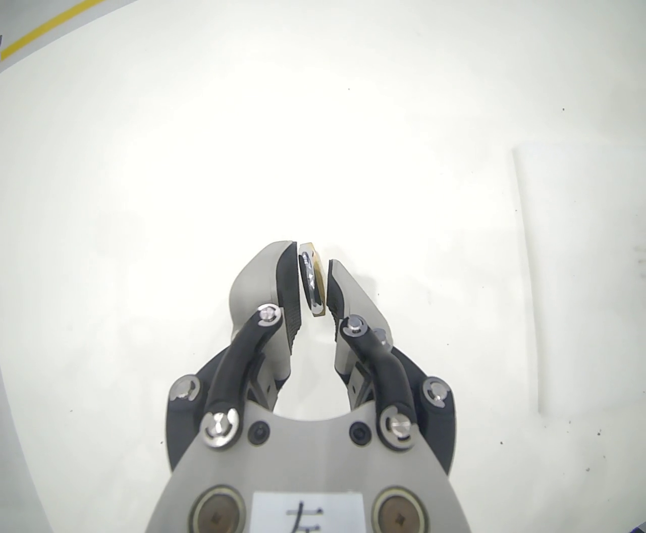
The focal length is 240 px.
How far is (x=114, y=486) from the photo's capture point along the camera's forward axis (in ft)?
0.578

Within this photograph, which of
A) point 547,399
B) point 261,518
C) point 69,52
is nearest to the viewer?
point 261,518

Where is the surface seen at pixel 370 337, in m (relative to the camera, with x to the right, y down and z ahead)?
(0.020, 0.025, 0.084)

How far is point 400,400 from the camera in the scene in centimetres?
6.5

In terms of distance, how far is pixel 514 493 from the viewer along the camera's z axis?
15.8cm

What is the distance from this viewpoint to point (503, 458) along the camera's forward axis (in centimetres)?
16.0

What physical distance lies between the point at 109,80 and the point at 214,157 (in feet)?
0.437

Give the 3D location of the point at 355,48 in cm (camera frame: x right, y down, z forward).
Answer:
(3.3, -17.6, 18.6)

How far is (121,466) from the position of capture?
17.7 centimetres

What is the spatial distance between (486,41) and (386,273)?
0.210 m

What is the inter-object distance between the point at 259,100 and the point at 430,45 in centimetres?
14.5

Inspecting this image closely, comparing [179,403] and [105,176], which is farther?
[105,176]

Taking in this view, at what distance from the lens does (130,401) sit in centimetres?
17.9

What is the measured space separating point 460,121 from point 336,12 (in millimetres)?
139

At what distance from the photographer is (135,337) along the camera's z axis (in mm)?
182

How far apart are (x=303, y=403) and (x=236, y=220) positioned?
0.143 metres

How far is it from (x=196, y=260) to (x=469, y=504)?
0.893 feet

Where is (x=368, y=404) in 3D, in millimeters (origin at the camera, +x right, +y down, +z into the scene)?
(15, 38, 66)

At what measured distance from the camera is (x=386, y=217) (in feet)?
0.577

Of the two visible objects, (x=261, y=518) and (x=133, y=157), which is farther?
(x=133, y=157)

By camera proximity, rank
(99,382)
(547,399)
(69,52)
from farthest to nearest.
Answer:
(69,52), (99,382), (547,399)

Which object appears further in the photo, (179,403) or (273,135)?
(273,135)

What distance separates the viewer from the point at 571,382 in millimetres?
159
